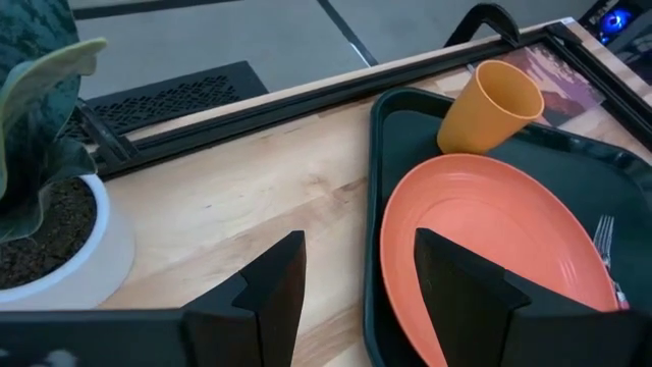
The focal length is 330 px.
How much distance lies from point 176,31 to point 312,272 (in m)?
1.616

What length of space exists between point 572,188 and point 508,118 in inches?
8.26

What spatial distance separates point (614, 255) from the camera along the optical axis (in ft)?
1.333

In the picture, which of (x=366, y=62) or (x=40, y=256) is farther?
(x=366, y=62)

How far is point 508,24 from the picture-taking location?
54.5 centimetres

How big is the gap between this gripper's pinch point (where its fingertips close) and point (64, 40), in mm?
150

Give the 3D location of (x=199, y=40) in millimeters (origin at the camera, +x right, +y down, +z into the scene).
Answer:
(-606, -685, 1527)

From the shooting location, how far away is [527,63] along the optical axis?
560 mm

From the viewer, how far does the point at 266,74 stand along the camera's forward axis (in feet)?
5.008

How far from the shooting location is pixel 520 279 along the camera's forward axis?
0.070 metres

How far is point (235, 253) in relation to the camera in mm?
289

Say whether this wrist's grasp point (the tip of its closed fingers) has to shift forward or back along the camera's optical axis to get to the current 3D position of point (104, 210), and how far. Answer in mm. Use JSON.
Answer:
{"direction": "forward", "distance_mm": 96}

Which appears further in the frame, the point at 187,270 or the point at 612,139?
the point at 612,139

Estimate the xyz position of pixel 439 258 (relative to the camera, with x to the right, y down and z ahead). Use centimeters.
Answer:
(2.9, 1.8, 8.5)

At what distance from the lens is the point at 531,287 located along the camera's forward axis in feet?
0.217

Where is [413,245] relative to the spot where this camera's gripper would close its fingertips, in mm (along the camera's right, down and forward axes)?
(73, 38, 217)

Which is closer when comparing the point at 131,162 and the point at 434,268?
the point at 434,268

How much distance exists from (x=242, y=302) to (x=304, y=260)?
0.036m

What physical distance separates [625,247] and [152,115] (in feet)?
2.502

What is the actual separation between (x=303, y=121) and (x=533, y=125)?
32.5cm

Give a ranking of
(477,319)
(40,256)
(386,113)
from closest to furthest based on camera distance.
1. (477,319)
2. (40,256)
3. (386,113)

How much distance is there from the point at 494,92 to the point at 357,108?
0.157m

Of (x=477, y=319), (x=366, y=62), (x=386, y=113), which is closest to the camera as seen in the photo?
(x=477, y=319)

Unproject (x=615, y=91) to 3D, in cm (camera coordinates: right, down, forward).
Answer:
(51.3, -17.2, 58.4)

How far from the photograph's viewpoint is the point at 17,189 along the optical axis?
0.150 meters

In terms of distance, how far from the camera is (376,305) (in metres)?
0.285

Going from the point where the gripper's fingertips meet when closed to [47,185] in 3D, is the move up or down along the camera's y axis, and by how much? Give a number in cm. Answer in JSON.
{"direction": "up", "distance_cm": 2.0}
